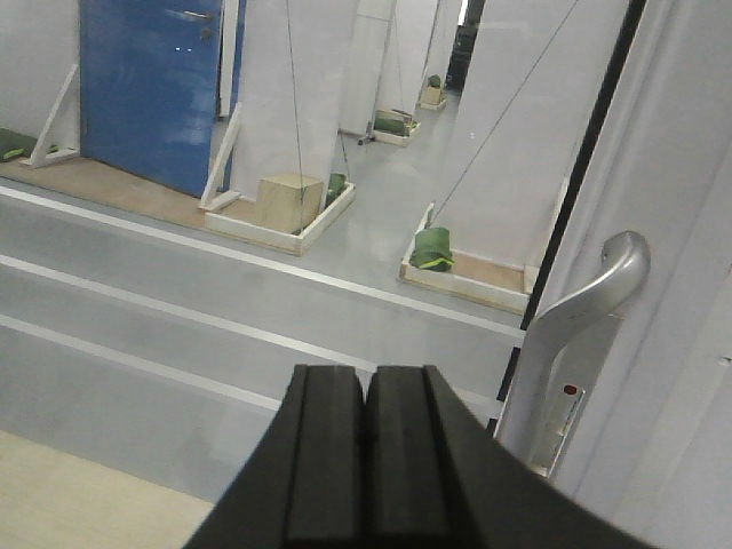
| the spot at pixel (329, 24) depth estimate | 38.0 cm. |
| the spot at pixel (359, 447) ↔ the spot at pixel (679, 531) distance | 45.1 cm. |
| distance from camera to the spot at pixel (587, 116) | 39.9 cm. |
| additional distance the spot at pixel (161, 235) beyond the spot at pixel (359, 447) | 36.1 cm. |
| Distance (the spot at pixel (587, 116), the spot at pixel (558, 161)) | 3.8 cm. |
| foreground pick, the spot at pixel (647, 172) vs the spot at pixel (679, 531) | The spot at pixel (647, 172). |
